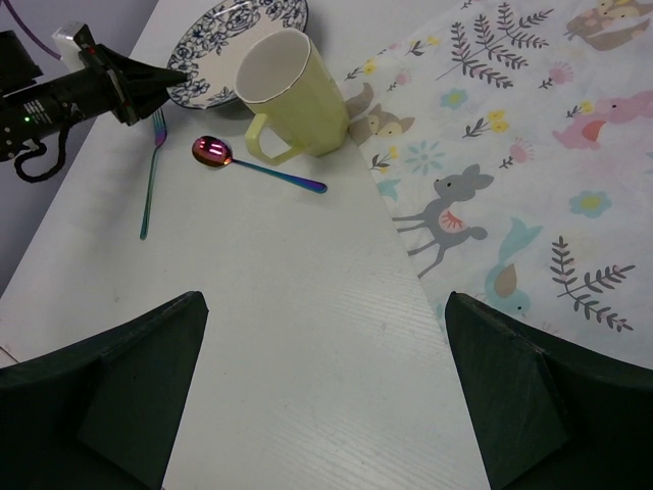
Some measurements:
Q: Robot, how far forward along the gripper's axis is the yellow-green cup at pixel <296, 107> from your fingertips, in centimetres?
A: Close to 24.3 cm.
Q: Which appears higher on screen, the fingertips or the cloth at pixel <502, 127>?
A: The cloth at pixel <502, 127> is higher in the image.
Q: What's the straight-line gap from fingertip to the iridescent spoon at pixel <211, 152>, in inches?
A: 15.7 in.
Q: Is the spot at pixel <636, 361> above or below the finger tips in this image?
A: The spot at pixel <636, 361> appears below the finger tips in the image.
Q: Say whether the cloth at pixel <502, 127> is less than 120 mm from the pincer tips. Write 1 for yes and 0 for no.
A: 0
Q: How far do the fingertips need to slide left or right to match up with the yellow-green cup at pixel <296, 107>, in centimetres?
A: Maybe 2.5 cm left.
